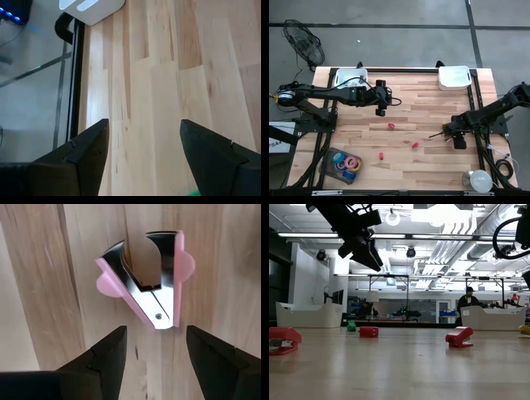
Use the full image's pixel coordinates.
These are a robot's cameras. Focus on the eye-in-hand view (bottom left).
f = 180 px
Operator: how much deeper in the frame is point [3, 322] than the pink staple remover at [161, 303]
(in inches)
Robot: 1.8
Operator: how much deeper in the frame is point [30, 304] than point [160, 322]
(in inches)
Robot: 1.2
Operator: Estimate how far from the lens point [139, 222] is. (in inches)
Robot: 3.9
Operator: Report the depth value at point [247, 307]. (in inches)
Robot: 3.9
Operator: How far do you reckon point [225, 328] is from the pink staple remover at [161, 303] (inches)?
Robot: 1.8
